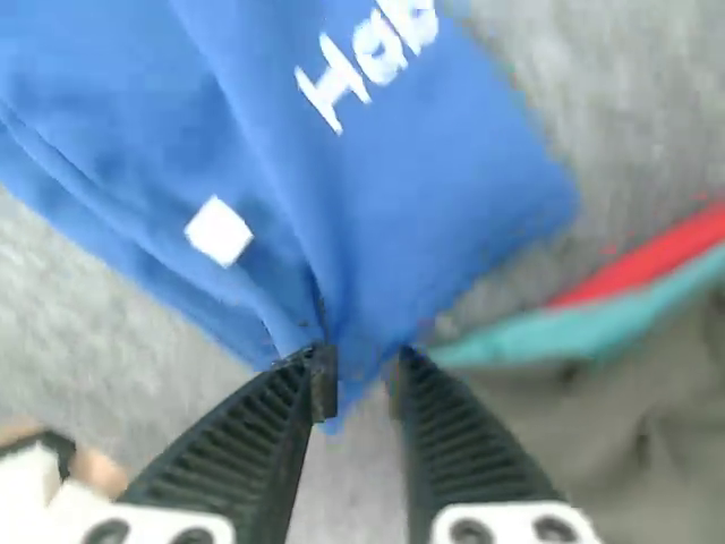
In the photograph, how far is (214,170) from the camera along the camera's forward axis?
177 mm

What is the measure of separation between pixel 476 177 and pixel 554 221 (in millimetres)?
38

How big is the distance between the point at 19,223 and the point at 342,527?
0.644 feet

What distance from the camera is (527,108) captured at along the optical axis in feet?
0.609

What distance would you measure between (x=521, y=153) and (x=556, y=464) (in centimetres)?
11.4

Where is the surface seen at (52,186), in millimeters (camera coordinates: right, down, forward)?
(-116, -31, 185)

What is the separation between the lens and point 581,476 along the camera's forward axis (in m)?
0.189

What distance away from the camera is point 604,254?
20.8 centimetres

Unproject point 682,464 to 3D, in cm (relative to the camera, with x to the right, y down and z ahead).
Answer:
(10.8, 6.7, 18.0)

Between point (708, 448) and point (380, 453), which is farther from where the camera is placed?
point (380, 453)

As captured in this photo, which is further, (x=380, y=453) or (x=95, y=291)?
(x=380, y=453)

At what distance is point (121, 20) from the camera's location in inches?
6.57

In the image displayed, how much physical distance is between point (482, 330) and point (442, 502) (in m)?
0.142

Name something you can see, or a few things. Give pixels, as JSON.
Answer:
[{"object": "blue shirt", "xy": [341, 170]}]

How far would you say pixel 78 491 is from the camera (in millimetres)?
230

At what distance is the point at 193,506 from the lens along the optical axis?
79mm

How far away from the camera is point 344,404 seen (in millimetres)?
225

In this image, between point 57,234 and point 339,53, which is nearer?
point 339,53
